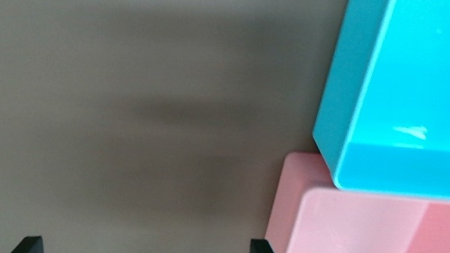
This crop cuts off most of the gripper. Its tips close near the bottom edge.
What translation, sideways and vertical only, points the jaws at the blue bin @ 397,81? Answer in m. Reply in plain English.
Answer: To line the gripper up with the blue bin @ 397,81, it should move 0.288 metres right and 0.075 metres up.
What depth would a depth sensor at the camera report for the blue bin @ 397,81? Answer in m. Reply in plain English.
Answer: Measured from the camera, the blue bin @ 397,81 is 0.425 metres away.
